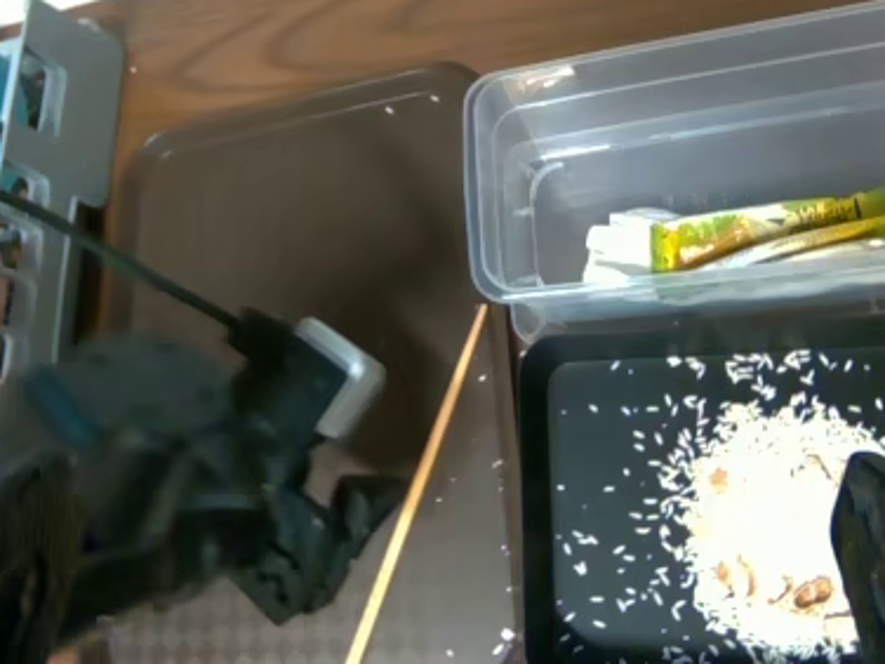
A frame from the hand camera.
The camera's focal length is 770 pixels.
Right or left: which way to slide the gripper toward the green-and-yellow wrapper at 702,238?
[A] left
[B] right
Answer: [B] right
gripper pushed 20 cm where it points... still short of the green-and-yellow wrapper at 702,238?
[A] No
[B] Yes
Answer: [B] Yes
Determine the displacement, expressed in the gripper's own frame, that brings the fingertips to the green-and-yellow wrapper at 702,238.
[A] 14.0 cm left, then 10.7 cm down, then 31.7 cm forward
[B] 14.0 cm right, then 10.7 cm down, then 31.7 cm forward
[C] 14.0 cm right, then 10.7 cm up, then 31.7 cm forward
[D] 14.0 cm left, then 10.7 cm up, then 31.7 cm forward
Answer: [B] 14.0 cm right, then 10.7 cm down, then 31.7 cm forward
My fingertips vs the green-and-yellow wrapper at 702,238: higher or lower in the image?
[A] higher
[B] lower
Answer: [B] lower
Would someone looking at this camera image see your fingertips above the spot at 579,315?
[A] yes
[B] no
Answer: [B] no
